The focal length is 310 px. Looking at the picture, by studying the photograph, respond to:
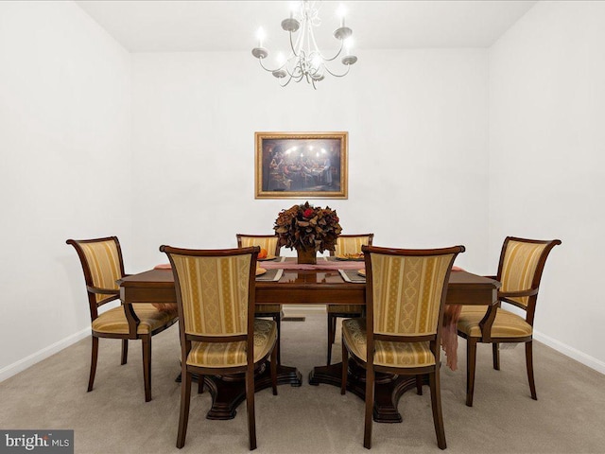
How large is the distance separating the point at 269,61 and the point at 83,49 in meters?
2.00

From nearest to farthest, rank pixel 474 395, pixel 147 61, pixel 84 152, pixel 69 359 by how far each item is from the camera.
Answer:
pixel 474 395
pixel 69 359
pixel 84 152
pixel 147 61

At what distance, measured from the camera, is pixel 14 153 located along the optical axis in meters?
2.43

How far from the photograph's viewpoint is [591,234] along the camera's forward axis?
2549 millimetres

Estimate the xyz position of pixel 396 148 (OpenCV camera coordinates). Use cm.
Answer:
(119, -100, 394)

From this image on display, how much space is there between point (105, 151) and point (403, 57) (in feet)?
12.3

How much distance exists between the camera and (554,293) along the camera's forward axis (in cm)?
290

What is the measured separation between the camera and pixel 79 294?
120 inches

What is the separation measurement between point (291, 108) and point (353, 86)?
0.82 metres

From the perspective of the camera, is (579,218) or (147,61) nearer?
(579,218)

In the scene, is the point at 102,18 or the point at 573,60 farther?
the point at 102,18

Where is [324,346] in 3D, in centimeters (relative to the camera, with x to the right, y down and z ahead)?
(20, 110, 286)

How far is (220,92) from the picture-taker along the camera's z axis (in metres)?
3.99

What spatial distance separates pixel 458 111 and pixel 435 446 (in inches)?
145

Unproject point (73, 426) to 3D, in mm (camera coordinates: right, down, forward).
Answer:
(-1269, 1102, 1724)

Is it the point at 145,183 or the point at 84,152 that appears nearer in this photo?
the point at 84,152

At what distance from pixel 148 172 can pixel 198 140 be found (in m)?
0.77

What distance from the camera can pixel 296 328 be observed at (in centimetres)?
335

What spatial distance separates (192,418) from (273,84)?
3.64 m

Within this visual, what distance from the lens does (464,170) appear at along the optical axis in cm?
392

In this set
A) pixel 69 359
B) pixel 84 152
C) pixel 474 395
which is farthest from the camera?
pixel 84 152

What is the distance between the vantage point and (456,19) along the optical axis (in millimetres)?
3338

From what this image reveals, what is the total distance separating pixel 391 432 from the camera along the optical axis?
168cm
